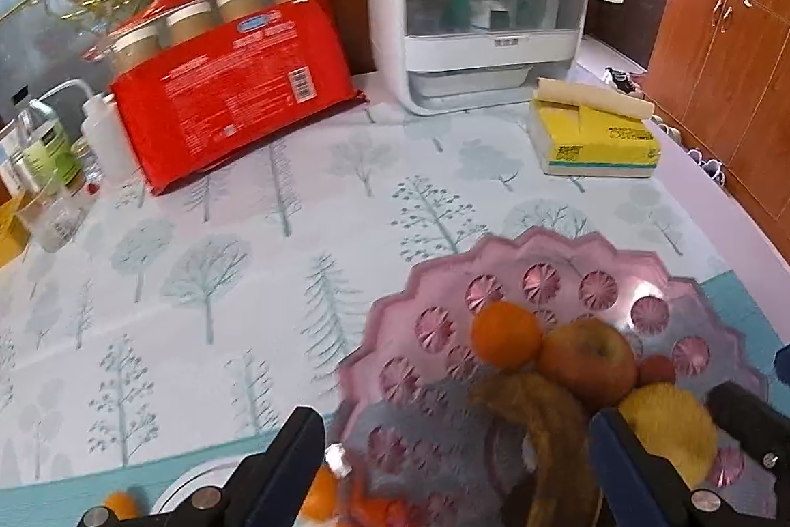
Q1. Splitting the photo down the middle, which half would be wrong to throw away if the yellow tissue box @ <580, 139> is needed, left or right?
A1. Right.

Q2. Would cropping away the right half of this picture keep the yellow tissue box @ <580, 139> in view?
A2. No.

